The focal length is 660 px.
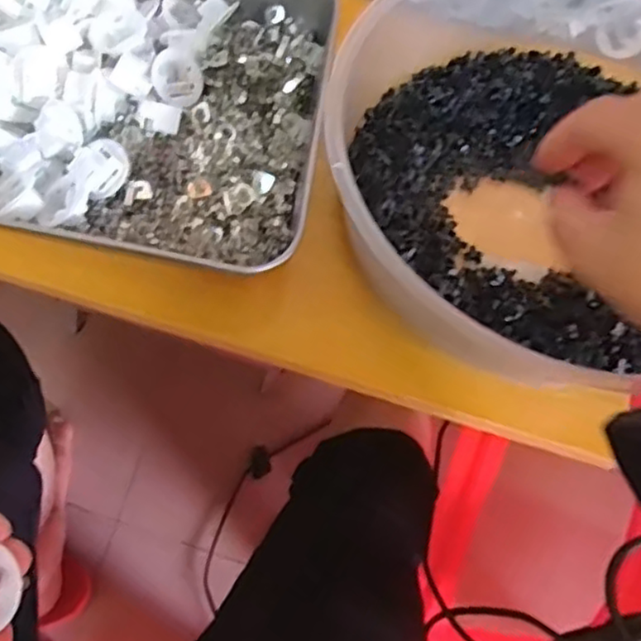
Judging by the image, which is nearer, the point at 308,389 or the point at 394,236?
the point at 394,236

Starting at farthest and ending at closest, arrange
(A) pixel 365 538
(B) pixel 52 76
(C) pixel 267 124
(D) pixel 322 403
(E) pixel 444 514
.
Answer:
(D) pixel 322 403 > (E) pixel 444 514 > (A) pixel 365 538 > (C) pixel 267 124 > (B) pixel 52 76

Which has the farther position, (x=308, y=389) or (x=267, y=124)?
(x=308, y=389)

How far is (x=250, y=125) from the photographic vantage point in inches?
14.71

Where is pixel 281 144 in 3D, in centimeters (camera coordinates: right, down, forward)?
(-2.3, -10.2, 37.1)

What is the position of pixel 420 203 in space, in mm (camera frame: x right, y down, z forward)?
(53, -66, 368)

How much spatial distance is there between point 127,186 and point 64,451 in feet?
1.772

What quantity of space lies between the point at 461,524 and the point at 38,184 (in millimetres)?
497

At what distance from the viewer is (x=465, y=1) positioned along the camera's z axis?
1.373 feet

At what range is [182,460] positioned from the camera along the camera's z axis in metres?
0.815

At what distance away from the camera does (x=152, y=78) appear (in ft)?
1.139

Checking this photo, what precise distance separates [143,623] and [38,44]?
2.080ft

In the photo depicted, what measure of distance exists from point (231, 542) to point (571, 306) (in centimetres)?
55.2

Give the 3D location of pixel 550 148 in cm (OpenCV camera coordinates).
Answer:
(9.9, -7.7, 29.7)

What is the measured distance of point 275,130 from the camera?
372 millimetres

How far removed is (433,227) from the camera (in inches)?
14.44

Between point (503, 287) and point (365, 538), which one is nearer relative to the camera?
point (503, 287)

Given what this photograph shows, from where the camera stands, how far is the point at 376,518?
1.904 feet

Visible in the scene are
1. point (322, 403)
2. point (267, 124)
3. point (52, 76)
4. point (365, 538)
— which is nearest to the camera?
point (52, 76)

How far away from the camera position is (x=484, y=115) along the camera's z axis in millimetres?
390

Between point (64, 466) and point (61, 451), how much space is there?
1.9 cm

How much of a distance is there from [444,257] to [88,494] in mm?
584

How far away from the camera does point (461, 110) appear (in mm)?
387
